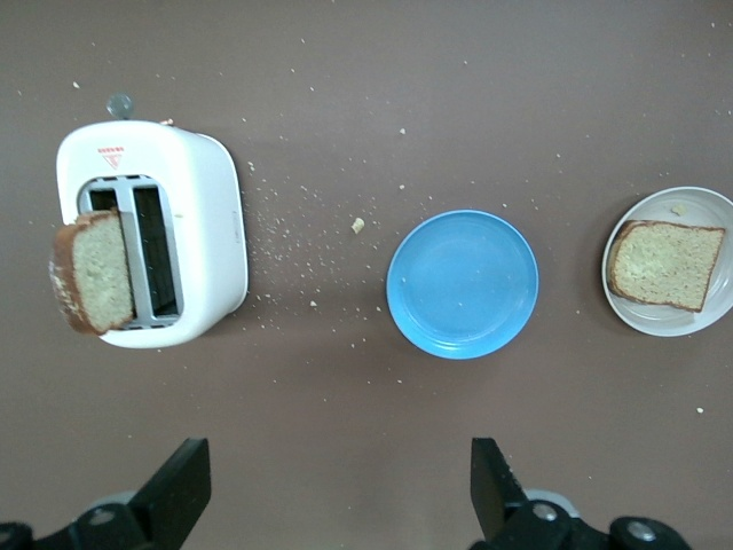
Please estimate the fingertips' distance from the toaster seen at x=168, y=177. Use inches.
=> 13.6in
